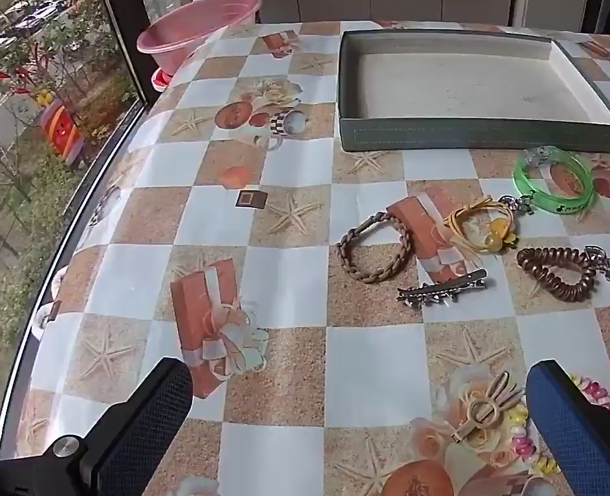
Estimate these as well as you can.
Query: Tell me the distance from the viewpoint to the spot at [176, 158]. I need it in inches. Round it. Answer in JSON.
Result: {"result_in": 15}
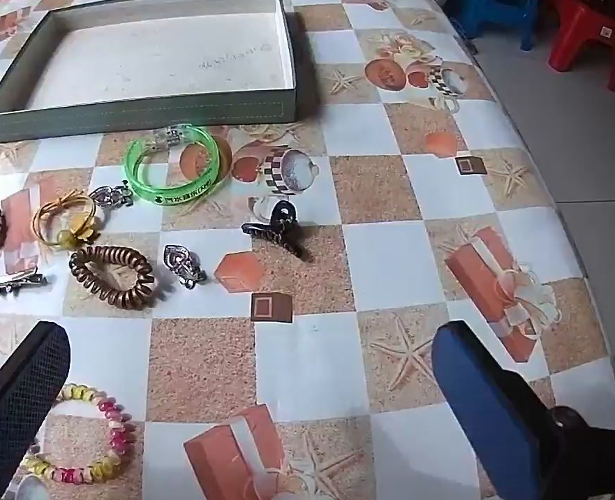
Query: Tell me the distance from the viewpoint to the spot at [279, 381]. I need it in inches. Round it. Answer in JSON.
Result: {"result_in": 9}
